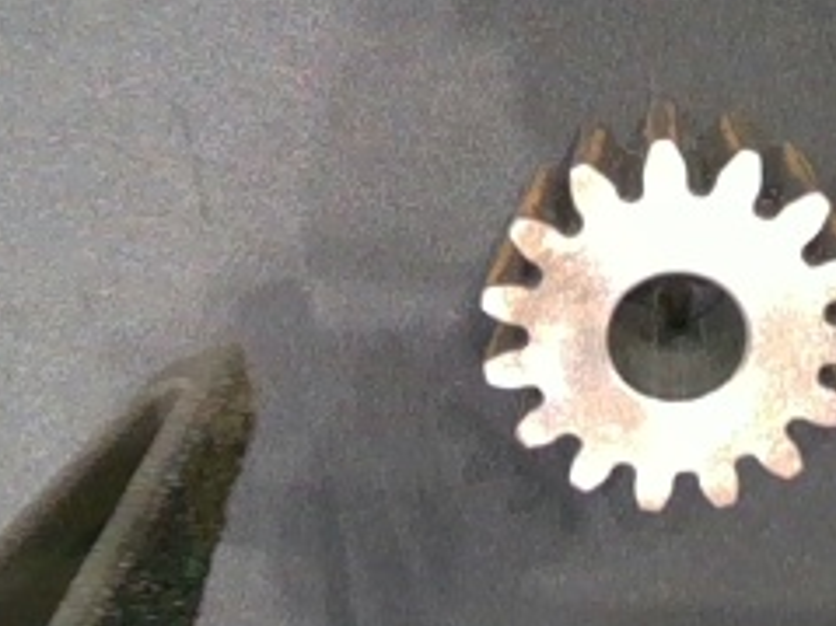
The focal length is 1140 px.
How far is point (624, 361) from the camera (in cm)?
14.8
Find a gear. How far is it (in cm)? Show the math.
Location: (683, 239)
Endpoints: (510, 246), (818, 369)
Size in pixels = √((818 − 510)² + (369 − 246)²) = 332 px
Real size ≈ 3.5 cm
Depth = focal length × real size / size in pixels = 1140 × 3.5 / 332 = 12.0 cm
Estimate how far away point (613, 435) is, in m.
0.128
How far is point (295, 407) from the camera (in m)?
0.156
